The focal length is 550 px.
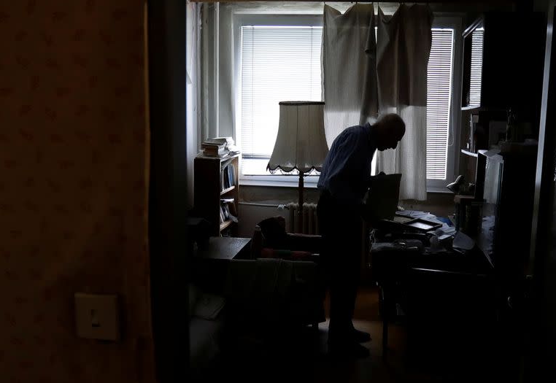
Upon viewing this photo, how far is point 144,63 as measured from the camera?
1.02m

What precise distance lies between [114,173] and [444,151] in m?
4.07

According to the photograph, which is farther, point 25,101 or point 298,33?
point 298,33

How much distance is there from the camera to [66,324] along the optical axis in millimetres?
1126

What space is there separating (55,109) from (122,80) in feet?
0.49

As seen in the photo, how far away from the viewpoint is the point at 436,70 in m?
4.61

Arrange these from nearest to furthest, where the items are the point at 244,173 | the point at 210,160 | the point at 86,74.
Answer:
the point at 86,74 < the point at 210,160 < the point at 244,173

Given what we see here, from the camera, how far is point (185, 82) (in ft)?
3.71

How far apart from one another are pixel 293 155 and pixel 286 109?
1.01ft

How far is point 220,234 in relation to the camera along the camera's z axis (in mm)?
4370

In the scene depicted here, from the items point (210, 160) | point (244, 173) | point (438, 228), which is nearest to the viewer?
point (438, 228)

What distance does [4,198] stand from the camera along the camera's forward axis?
3.61ft

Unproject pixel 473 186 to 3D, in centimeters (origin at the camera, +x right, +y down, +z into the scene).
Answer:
(134, -3, 378)

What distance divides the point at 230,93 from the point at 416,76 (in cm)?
153

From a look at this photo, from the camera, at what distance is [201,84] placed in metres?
4.61

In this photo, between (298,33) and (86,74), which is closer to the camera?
(86,74)

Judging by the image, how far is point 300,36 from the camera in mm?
4688

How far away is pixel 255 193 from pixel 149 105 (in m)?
3.82

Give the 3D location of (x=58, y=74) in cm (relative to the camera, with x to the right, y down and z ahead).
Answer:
(-42, -22, 105)

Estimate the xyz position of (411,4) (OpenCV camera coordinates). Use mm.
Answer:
(1053, -1470, 4368)

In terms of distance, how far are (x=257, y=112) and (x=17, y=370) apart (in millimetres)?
3821

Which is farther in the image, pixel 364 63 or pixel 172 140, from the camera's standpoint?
pixel 364 63

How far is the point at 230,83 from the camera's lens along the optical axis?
15.4ft
